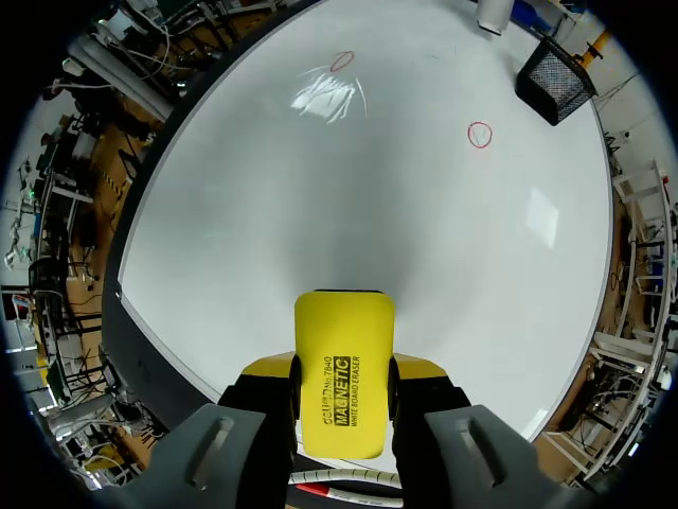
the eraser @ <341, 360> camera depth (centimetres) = 9.2
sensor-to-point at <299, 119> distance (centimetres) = 17.3
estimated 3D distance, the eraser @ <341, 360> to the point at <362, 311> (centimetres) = 2.4
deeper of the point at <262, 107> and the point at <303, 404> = point at <262, 107>
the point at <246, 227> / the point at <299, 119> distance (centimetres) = 10.9
